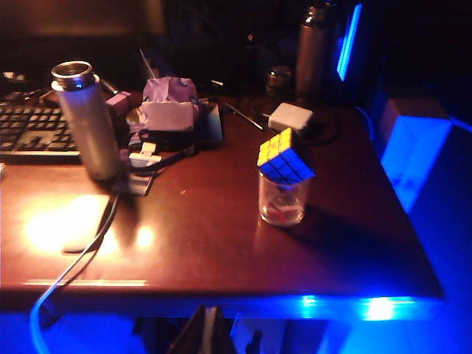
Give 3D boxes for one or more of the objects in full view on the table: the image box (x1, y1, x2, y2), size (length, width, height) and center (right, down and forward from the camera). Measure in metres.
clear glass cup: [259, 173, 310, 227]; [0.074, 0.031, 0.080]; [0.069, 0.045, 0.512] m

